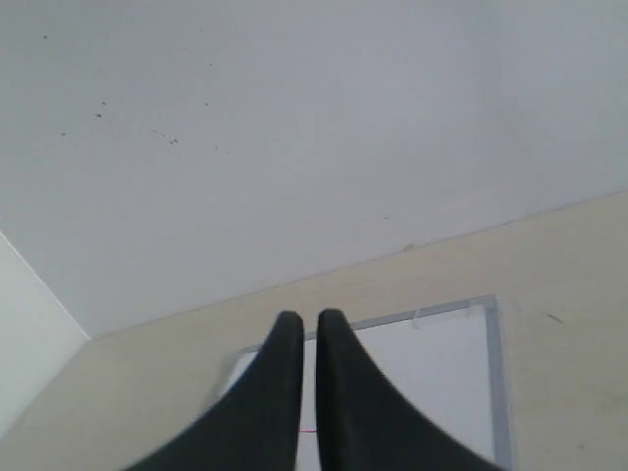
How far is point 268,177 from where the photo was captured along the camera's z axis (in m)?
0.770

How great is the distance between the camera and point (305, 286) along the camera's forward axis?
0.867 m

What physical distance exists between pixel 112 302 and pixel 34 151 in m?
0.346

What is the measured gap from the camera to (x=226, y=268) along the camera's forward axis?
2.950 feet

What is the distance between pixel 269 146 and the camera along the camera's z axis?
0.741 metres

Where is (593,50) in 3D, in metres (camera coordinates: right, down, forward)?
(0.331, -0.195, 0.576)

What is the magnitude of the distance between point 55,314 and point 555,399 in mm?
987

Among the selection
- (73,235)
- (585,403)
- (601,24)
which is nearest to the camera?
(585,403)

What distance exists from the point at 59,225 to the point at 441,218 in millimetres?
703

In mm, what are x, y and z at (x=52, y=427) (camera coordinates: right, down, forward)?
(-470, 382, 882)

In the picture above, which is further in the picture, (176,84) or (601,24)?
(176,84)

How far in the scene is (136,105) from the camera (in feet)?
2.468

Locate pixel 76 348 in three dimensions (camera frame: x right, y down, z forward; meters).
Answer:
(-0.521, 0.292, 1.075)

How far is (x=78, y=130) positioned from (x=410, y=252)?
1.906 ft

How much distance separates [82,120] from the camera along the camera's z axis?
0.789m

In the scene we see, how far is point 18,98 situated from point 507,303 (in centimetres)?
79.6

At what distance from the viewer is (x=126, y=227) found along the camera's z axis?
2.934ft

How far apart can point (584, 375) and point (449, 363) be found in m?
0.134

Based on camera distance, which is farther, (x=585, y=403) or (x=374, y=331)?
(x=374, y=331)

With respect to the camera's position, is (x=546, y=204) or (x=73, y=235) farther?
(x=73, y=235)

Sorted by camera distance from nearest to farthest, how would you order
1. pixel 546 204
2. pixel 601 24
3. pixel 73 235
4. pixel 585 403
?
pixel 585 403 → pixel 601 24 → pixel 546 204 → pixel 73 235

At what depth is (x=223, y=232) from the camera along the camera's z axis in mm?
853

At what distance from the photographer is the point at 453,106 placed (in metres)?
0.646
